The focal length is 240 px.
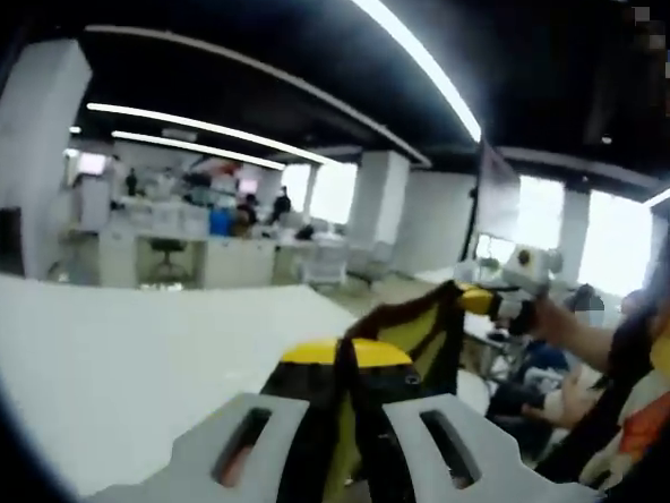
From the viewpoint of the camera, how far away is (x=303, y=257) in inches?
99.20

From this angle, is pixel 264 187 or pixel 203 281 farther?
pixel 264 187

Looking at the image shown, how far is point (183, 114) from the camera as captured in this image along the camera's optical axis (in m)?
3.517

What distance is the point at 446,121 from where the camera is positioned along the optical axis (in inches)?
119.01

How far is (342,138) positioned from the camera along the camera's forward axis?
4.616 meters

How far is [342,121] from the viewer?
12.522ft

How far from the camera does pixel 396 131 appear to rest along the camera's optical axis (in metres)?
3.792

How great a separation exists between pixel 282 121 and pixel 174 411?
4.630 m

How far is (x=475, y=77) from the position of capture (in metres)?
1.802

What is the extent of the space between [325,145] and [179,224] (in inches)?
156.10

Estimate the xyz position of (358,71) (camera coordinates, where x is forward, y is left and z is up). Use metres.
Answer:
(2.297, -0.263, 2.143)

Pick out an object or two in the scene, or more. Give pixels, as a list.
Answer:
- garment [418, 334]

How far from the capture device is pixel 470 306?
233 mm

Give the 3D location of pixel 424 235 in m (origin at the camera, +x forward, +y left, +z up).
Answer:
(5.150, -2.021, 0.356)

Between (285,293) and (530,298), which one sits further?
(285,293)

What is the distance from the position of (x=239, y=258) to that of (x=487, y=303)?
8.192 feet

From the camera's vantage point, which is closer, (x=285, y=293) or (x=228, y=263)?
(x=285, y=293)

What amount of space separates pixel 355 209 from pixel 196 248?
3.249m
